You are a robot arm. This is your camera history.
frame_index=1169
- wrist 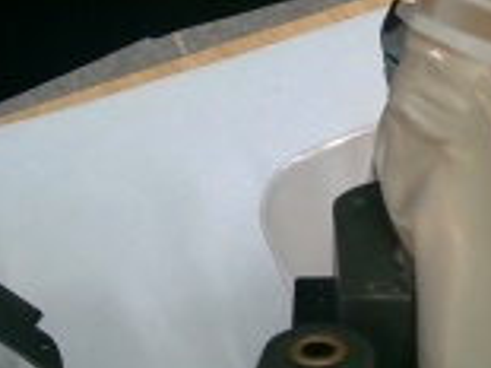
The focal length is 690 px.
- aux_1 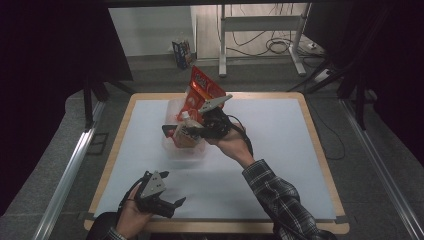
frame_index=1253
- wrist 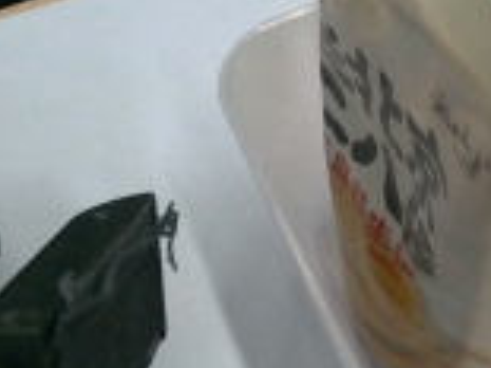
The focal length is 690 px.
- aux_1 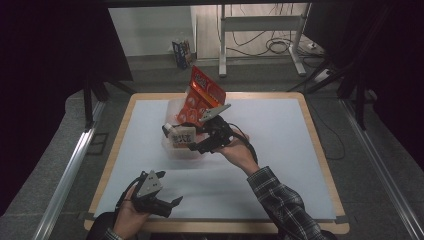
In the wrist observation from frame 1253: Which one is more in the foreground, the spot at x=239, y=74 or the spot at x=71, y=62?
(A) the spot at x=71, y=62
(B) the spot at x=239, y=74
B
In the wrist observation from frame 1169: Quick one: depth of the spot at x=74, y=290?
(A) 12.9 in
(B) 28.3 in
A
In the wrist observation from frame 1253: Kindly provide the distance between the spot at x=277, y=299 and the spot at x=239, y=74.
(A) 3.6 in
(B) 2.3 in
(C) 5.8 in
A
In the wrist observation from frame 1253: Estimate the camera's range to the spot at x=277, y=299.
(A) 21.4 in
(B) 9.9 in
B
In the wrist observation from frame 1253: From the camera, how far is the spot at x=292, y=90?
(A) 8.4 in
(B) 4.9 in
A
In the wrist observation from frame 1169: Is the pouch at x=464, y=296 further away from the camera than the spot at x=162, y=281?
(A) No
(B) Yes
A
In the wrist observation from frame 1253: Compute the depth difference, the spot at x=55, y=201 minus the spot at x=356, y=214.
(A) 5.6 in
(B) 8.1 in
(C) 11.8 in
A
